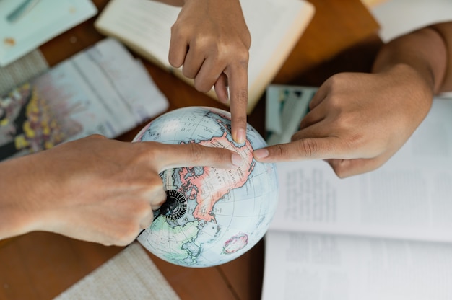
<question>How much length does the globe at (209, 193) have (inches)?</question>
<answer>5.5</answer>
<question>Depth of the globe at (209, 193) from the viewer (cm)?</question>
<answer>50.0</answer>
